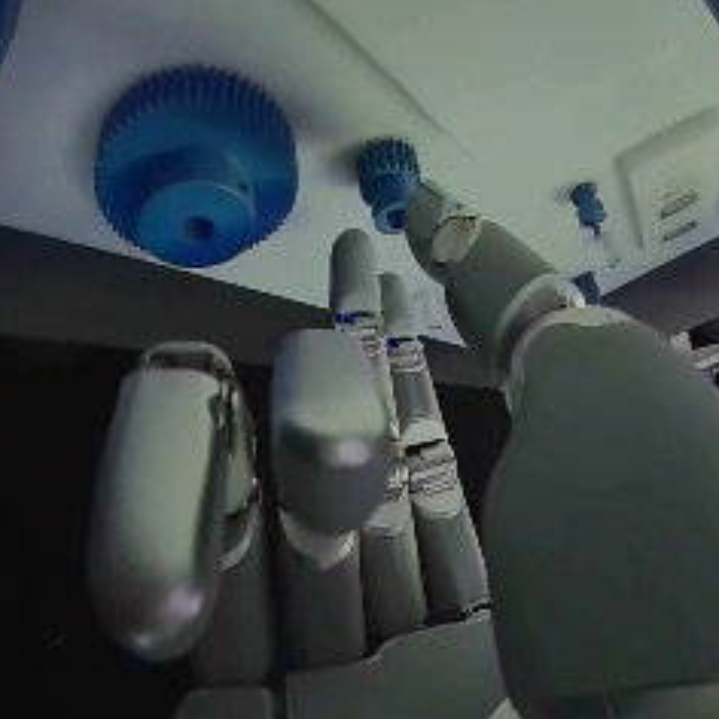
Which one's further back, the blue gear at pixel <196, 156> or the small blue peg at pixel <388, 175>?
small blue peg
